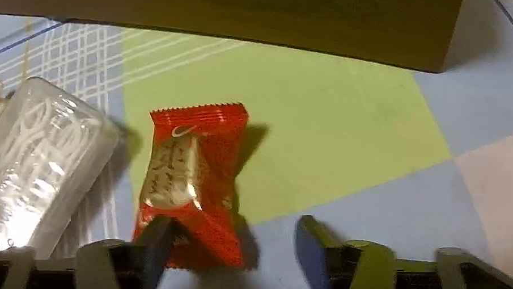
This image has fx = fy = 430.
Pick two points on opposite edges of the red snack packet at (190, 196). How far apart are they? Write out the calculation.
True size: about 6.0 cm
Edges: (188, 268), (193, 107)
Apparent size = sqrt((193 - 188)^2 + (268 - 107)^2) = 161 px
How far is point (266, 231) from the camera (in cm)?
17.5
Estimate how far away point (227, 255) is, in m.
0.137
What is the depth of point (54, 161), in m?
0.185
